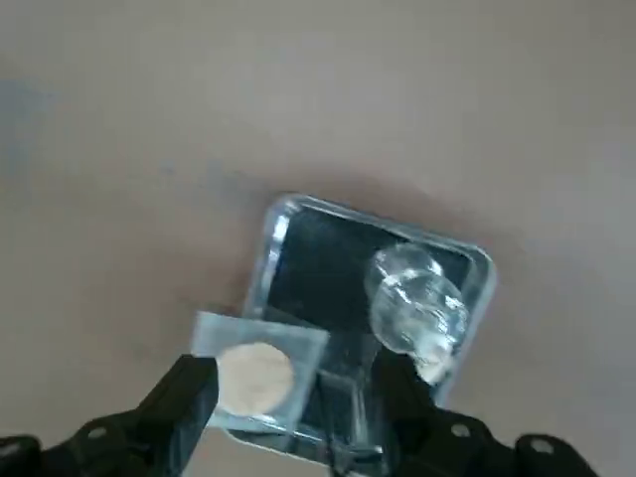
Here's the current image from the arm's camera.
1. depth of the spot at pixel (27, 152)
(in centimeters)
35.8 centimeters
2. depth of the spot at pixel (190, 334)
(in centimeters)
39.0 centimeters
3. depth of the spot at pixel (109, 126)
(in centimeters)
34.7 centimeters
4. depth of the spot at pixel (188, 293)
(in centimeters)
38.0 centimeters
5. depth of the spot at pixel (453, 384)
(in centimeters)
38.4 centimeters
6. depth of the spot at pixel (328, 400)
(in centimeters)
39.7 centimeters
